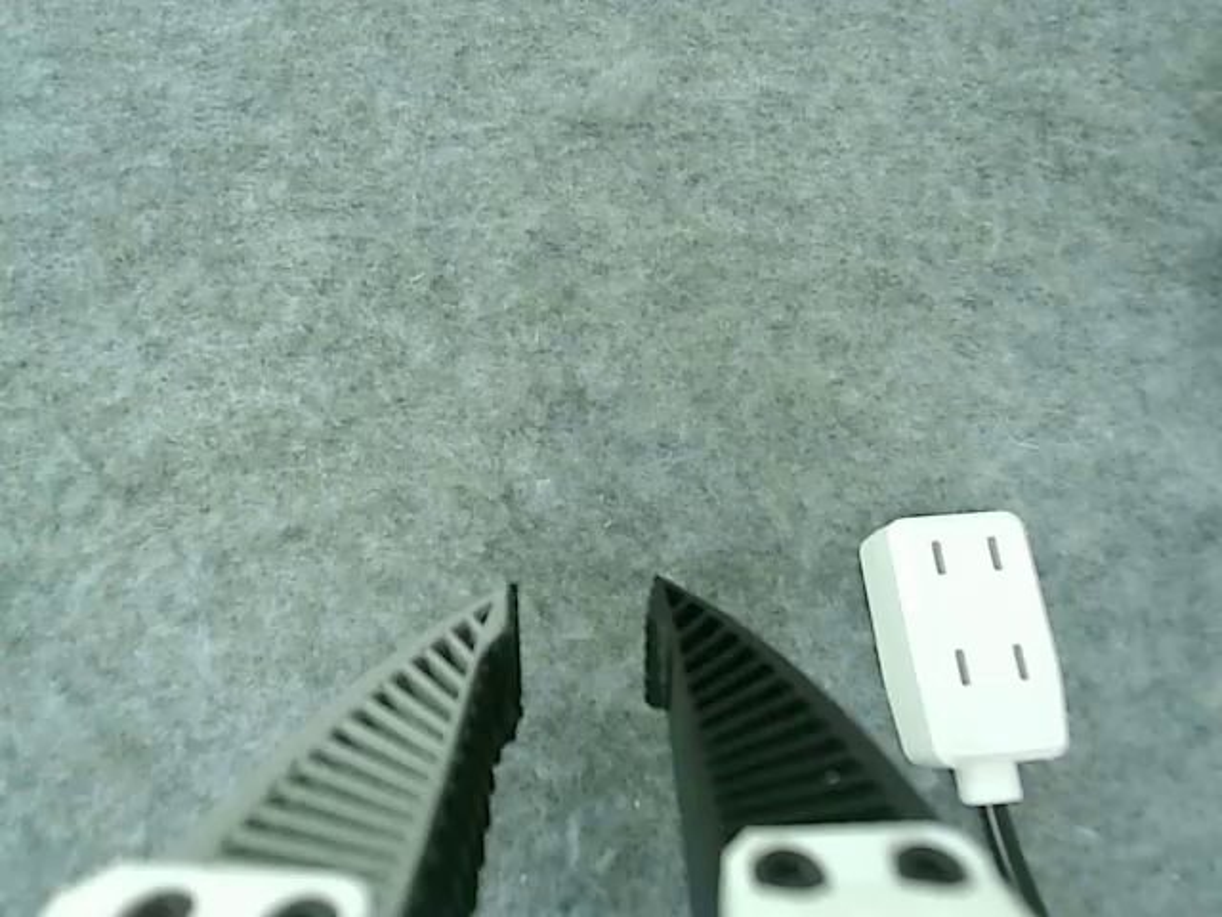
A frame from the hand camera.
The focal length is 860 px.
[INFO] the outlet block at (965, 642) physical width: 3.3 centimeters
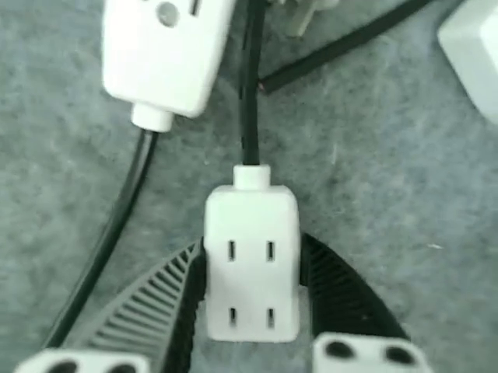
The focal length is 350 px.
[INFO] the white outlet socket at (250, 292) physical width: 2.9 centimeters
